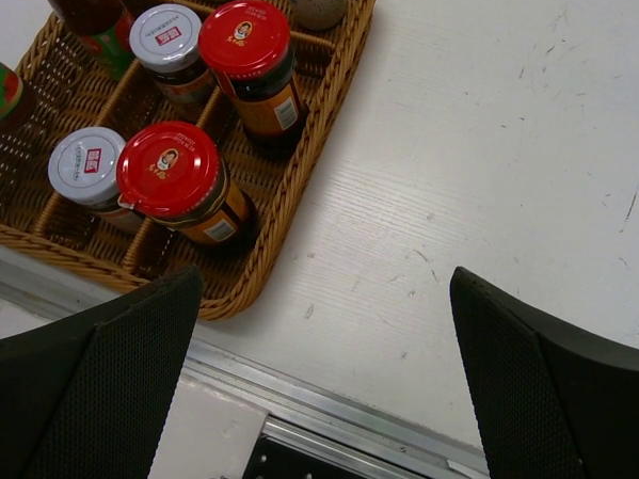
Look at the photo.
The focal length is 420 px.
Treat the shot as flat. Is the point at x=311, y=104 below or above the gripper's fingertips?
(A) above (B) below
A
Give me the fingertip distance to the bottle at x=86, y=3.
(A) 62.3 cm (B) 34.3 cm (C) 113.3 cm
B
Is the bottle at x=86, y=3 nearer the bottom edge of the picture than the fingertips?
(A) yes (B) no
B
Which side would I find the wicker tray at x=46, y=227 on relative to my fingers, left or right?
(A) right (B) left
B
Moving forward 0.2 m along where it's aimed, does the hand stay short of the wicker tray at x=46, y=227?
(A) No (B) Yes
A
